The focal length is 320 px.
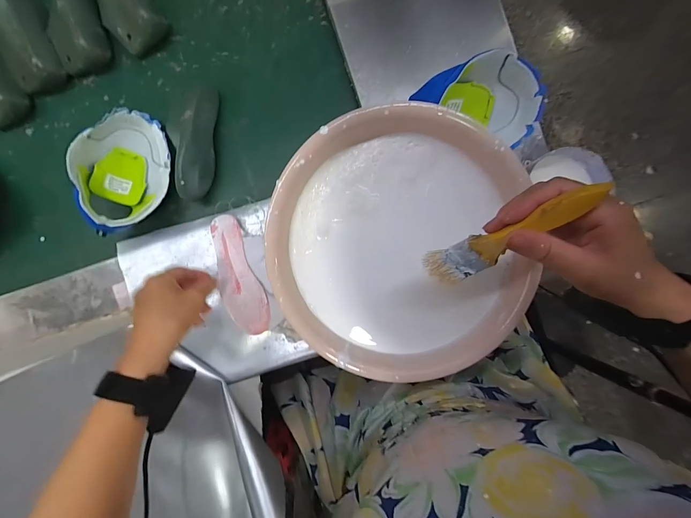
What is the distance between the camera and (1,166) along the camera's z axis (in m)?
0.53

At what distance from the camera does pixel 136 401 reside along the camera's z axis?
0.952 ft

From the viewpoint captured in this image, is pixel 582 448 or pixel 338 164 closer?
pixel 582 448

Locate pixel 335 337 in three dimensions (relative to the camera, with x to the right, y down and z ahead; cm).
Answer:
(-1.2, 9.6, 38.5)

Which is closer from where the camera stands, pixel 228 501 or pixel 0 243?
pixel 228 501

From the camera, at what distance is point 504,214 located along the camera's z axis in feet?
0.84

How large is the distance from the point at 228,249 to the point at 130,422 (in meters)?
0.25

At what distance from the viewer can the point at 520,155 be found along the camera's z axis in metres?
0.47

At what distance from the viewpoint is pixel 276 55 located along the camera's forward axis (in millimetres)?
511

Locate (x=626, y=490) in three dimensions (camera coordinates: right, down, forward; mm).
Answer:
(192, 158, 216)

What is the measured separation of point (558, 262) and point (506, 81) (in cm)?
31.4

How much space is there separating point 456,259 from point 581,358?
92.2 centimetres

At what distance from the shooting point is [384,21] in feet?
1.58

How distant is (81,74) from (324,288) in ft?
1.79

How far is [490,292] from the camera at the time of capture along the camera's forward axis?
388mm

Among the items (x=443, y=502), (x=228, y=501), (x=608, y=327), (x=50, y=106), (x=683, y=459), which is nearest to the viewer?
(x=443, y=502)

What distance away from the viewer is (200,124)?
46.7 centimetres

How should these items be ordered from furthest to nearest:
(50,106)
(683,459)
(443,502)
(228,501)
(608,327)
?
(683,459) > (50,106) > (228,501) > (608,327) > (443,502)

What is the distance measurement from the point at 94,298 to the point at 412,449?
51.1 centimetres

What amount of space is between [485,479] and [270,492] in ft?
0.96

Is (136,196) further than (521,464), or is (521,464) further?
(136,196)

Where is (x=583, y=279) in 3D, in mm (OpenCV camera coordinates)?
(186, 16, 248)

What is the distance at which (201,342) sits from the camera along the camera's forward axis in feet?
1.58
